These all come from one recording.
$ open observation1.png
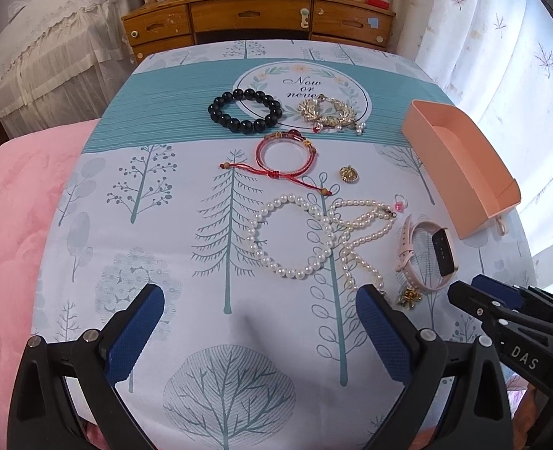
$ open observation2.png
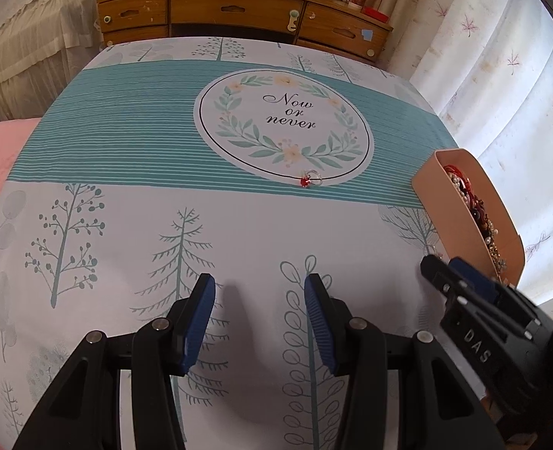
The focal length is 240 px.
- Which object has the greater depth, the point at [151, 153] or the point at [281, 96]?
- The point at [281, 96] is farther.
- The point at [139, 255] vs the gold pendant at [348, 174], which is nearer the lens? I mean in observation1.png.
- It looks like the point at [139, 255] is nearer.
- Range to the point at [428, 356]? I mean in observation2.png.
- About 5.8 cm from the camera.
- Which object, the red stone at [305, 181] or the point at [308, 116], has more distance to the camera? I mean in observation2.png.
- I'd go with the point at [308, 116].
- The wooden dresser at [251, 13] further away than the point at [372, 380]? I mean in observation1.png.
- Yes
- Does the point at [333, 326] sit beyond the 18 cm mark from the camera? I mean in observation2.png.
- No
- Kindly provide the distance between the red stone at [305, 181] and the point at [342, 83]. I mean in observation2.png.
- Best guess: 23.2 cm.
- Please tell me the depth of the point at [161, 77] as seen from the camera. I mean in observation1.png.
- 33.0 cm from the camera.
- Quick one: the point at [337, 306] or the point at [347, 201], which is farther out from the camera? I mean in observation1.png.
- It's the point at [347, 201].
